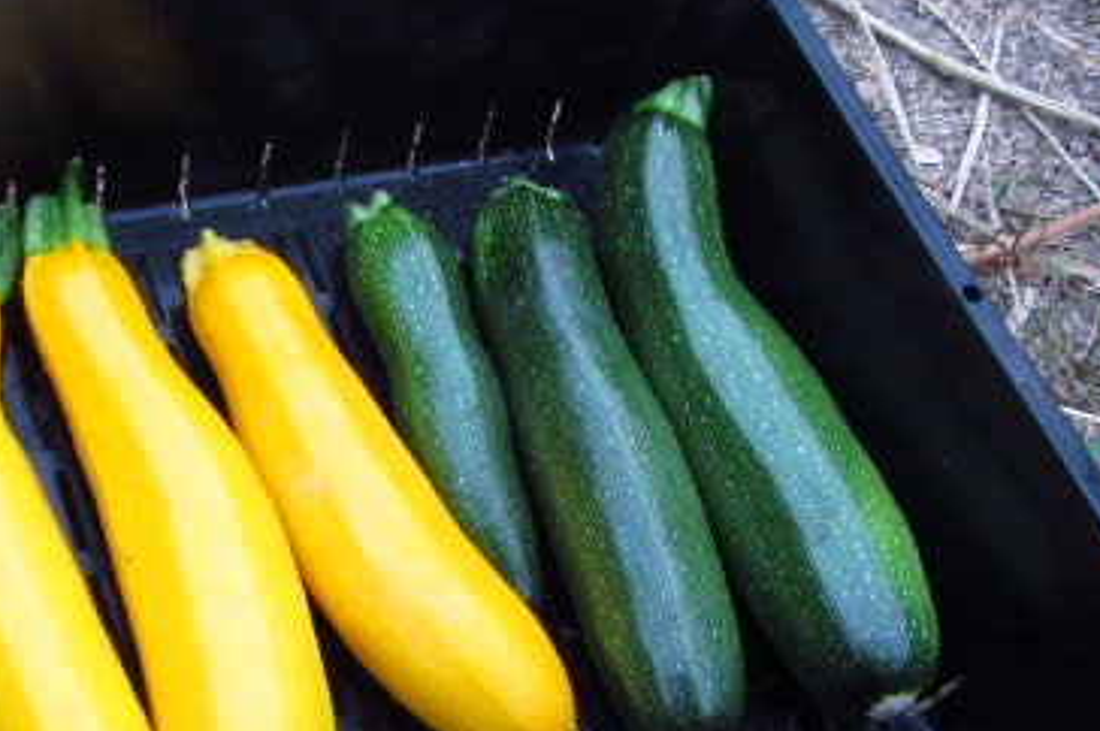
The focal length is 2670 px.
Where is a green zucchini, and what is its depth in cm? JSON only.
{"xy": [760, 427], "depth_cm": 70.2}
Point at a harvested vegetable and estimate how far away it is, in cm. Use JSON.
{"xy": [194, 581], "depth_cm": 63.5}
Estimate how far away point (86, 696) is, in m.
0.62
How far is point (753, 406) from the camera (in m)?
0.71
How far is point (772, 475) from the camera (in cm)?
69.3
